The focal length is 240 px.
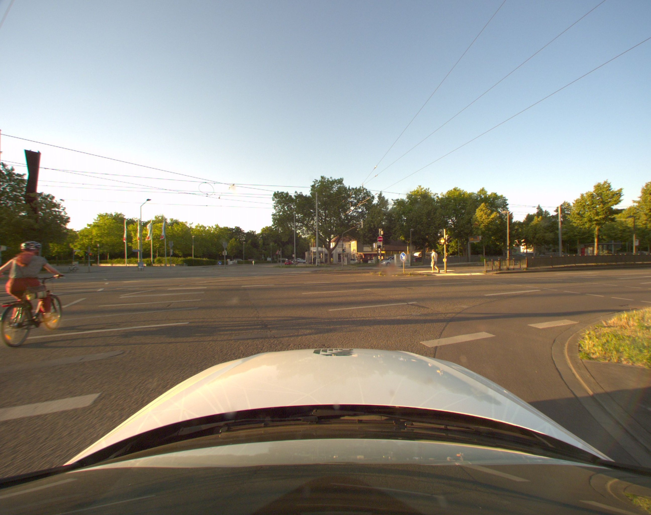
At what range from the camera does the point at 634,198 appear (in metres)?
27.0

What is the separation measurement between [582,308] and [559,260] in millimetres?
18652

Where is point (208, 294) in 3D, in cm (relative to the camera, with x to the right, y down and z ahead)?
(-419, 129, 835)

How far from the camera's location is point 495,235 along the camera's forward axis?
5672cm

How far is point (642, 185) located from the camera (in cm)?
2647

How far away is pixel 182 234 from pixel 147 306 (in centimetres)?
7296

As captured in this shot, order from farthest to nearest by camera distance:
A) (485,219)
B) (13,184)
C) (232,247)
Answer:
1. (232,247)
2. (13,184)
3. (485,219)

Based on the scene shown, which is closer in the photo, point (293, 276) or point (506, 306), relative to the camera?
point (506, 306)

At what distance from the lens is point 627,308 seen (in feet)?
19.3

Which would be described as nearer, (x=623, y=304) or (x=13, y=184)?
(x=623, y=304)

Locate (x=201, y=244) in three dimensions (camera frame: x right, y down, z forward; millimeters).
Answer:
(-39967, -3596, 75535)

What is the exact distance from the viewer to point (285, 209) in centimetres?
4852

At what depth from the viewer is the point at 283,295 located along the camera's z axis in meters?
8.15

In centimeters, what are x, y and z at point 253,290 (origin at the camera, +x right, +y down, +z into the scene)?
(-289, 128, 918)

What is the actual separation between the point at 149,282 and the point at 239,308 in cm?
834

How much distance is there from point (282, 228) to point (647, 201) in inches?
1844

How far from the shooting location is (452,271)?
17.6m

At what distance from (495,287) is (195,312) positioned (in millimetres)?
10443

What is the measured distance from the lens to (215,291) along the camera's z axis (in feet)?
29.8

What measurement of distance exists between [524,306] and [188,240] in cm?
7704

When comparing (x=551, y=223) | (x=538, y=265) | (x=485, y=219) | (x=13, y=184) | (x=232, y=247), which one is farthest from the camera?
(x=232, y=247)

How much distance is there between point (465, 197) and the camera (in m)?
51.3
